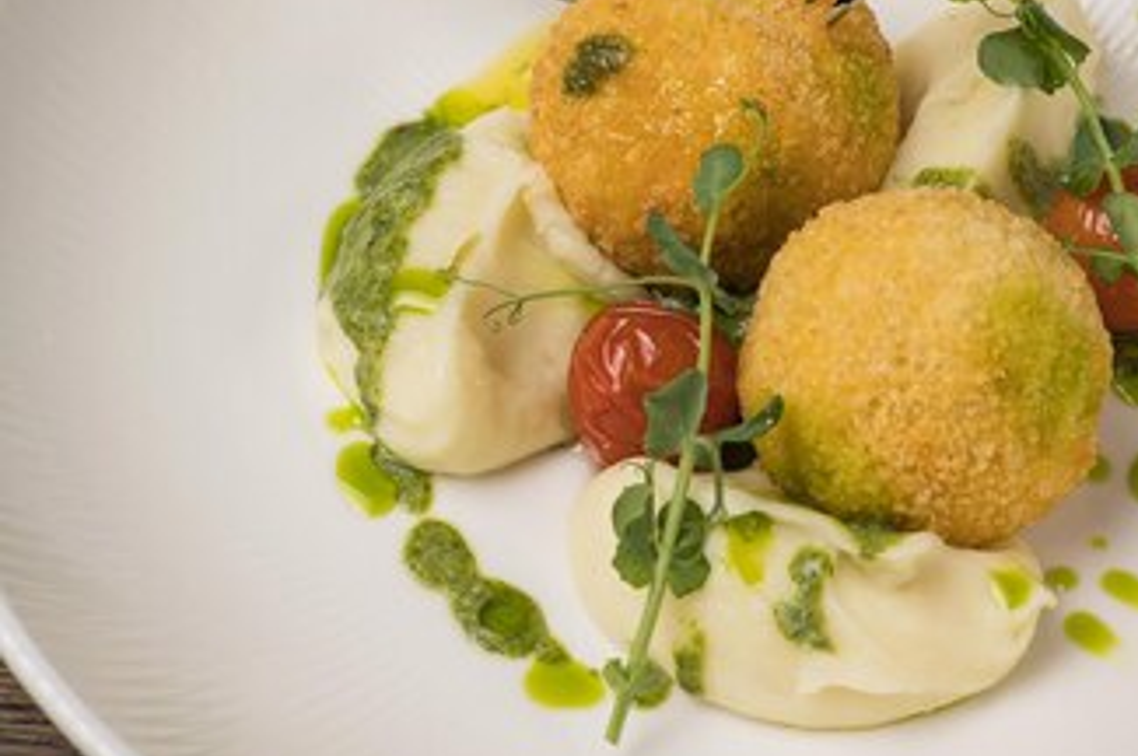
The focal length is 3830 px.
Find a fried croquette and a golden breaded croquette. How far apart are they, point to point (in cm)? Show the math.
Fried croquette: at (929, 365), depth: about 59.9 cm
Golden breaded croquette: at (705, 96), depth: about 64.8 cm
Offset in the image plane: about 5.3 cm
Depth offset = 64.8 - 59.9 = 4.9 cm
Total distance = sqrt(offset in the image plane^2 + depth offset^2) = sqrt(5.3^2 + 4.9^2) = 7.2 cm
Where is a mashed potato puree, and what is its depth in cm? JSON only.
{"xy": [817, 610], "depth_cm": 58.4}
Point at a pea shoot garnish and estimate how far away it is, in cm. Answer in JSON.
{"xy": [681, 439], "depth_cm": 59.2}
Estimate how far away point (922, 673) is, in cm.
58.2
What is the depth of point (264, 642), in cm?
60.2
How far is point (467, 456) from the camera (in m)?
0.625
